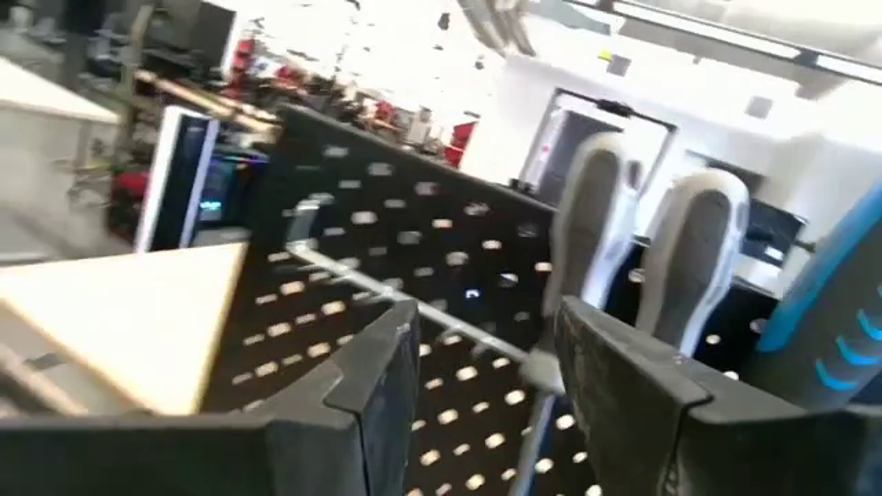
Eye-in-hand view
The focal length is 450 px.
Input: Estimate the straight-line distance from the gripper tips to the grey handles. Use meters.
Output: 0.099 metres
